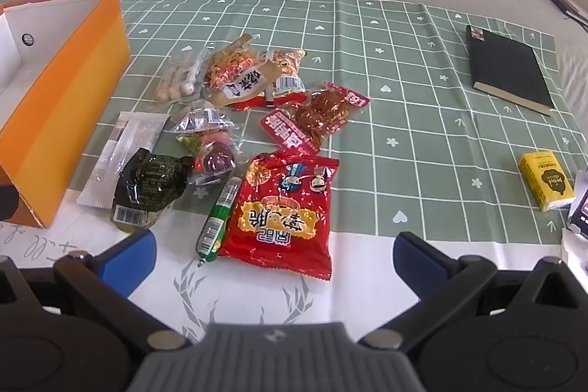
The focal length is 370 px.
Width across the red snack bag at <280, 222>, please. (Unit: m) Just about 0.081 meters.
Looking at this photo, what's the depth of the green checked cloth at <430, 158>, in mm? About 388 millimeters from the camera.
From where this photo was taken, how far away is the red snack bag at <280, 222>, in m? 0.299 meters or so.
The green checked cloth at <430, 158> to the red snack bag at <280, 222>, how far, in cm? The distance is about 19.7 centimeters.
